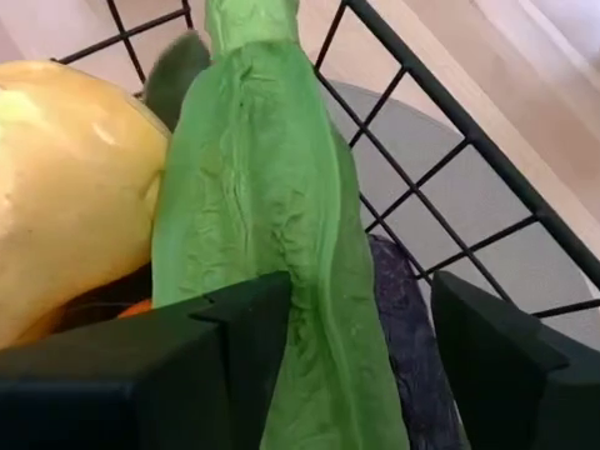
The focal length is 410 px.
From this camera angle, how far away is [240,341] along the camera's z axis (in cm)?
7.2

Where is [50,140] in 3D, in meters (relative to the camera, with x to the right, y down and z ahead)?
(-0.060, -0.020, 0.100)

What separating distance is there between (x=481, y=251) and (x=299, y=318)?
0.168m

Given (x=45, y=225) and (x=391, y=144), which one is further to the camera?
(x=391, y=144)

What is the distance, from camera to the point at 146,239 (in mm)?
118

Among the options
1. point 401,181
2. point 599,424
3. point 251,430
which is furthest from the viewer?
point 401,181

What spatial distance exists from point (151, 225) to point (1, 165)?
0.037m

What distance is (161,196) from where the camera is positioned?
0.118 metres

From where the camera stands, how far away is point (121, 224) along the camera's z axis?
0.366ft

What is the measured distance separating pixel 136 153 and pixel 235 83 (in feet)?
0.107

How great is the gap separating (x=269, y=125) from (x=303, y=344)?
0.190ft

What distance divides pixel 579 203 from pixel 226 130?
24.4 centimetres

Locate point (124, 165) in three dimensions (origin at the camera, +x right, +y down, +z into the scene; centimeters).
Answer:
(-4.6, -1.6, 10.7)

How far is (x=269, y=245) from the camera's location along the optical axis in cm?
10.6

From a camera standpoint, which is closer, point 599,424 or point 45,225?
point 599,424

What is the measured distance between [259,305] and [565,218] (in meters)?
0.242

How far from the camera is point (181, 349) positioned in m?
0.051

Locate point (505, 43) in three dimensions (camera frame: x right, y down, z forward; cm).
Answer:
(14.7, -13.0, 28.0)

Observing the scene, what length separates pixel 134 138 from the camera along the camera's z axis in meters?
0.110

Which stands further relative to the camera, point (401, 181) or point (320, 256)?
point (401, 181)

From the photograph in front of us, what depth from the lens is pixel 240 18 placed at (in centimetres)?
11.6

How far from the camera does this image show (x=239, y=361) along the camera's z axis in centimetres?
7.2

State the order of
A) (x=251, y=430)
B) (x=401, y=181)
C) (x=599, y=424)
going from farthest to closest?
(x=401, y=181) > (x=251, y=430) > (x=599, y=424)
